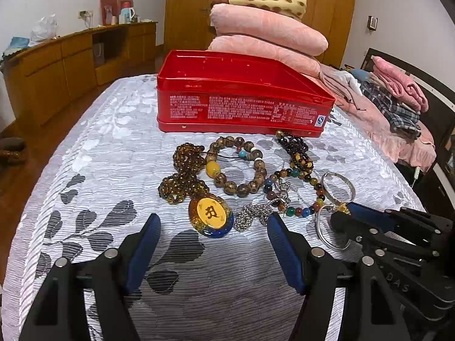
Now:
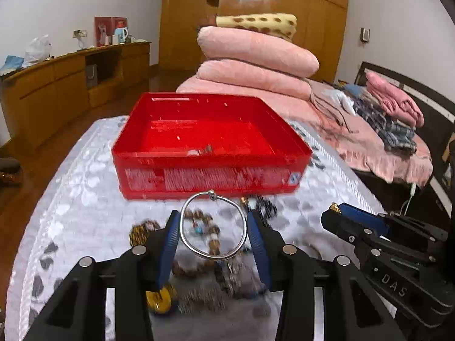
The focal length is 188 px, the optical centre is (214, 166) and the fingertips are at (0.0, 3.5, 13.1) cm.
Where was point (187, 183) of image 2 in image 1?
[229, 112]
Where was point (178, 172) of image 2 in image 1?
[222, 99]
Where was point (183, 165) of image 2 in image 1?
[228, 91]
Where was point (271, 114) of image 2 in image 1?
[292, 73]
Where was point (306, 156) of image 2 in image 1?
[330, 101]
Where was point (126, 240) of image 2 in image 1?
[168, 163]
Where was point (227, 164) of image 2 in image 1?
[265, 96]
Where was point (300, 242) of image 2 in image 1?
[332, 173]
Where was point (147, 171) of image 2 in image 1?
[191, 97]
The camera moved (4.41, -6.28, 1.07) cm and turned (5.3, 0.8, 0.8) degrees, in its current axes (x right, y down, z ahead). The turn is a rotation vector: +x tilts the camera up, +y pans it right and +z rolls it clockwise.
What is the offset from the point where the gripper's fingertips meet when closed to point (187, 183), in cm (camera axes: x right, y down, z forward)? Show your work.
In image 1: (229, 112)
Lens distortion: small
Corrected for the turn = (229, 112) rotated by (-5.3, -0.8, -0.8) degrees = (225, 130)
Parallax in y = 130 - 183 = -53 px
Pixels from centre = 130 - 166 = -36 px
Depth = (focal length * move down - pixels from centre * move ahead) / parallax = (188 * (-6.28) - (-36) * 1.07) / (-53) = (-1180.64 - (-38.52)) / (-53) = -1142.12 / (-53) = 21.5 cm
Right of the camera = (x - centre x) * depth / focal length = (187 - 214) * 21.5 / 188 = -3.1 cm
Down from the camera = (y - centre y) * depth / focal length = (183 - 166) * 21.5 / 188 = 1.9 cm
From the fingertips = (right, down, depth) - fingertips = (-3.1, 1.9, 21.5) - (0.0, 3.5, 13.1) = (-3.1, -1.6, 8.4) cm
Between the fingers? no
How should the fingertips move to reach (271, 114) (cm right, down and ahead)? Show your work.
In image 1: (292, 73)
Lens distortion: too large to triangulate
Depth by eye ≈ 33.4 cm
Right of the camera ≈ 10.9 cm
Down from the camera ≈ -9.8 cm
From the fingertips = (right, down, depth) - fingertips = (10.9, -9.8, 33.4) - (0.0, 3.5, 13.1) = (10.9, -13.3, 20.3) cm
Between the fingers? no
